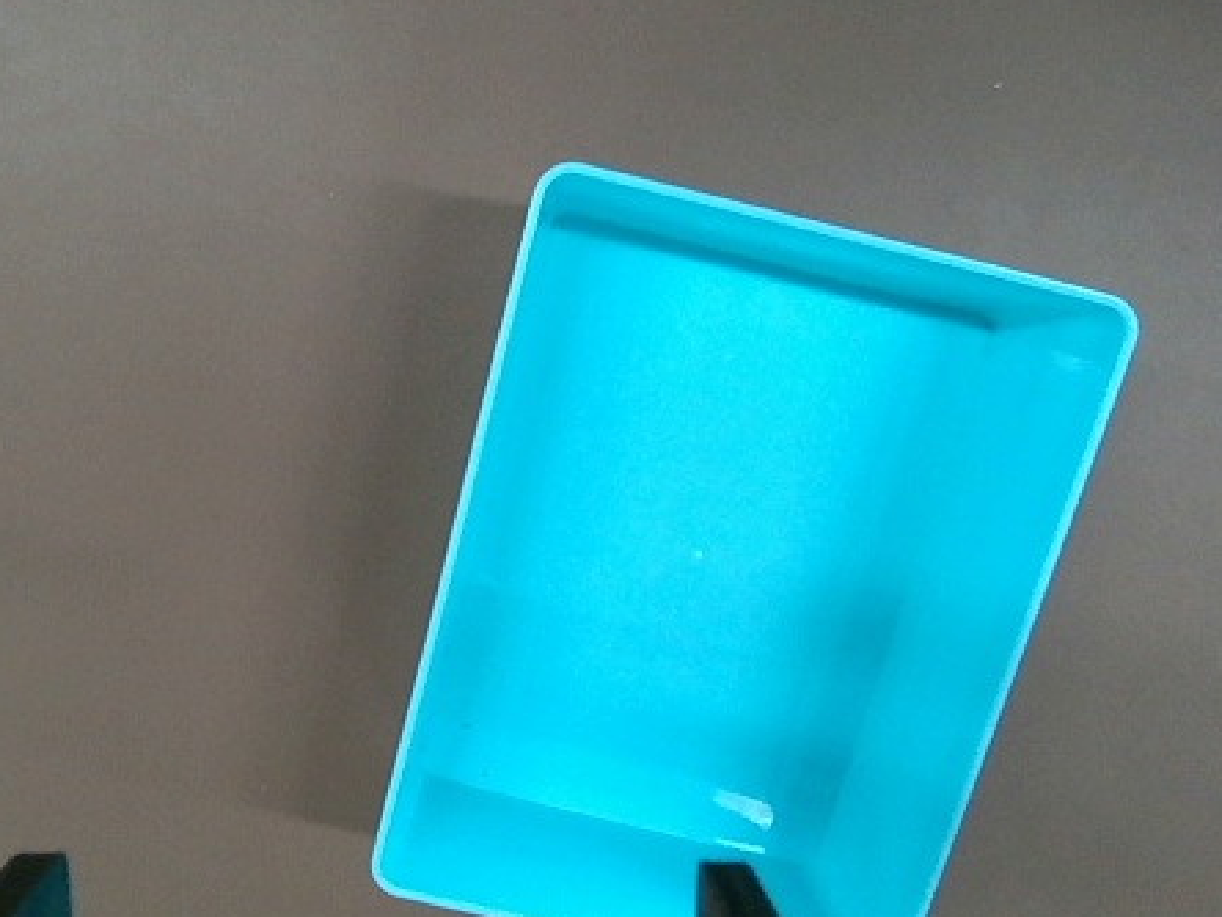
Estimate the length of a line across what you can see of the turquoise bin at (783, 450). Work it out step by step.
Physical span ≈ 26.1 cm
Edges: (456, 521), (1020, 660)
Span in pixels = √((1020 − 456)² + (660 − 521)²) = 581 px
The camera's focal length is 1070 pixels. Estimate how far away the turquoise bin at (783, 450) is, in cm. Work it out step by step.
Depth = focal length × physical span ÷ span in pixels = 1070 × 26.1 ÷ 581 = 48.1 cm
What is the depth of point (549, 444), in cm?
53.2
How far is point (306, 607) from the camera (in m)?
0.554
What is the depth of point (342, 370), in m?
0.530
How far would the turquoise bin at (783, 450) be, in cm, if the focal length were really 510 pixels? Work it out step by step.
Depth = focal length × physical span ÷ span in pixels = 510 × 26.1 ÷ 581 = 22.9 cm
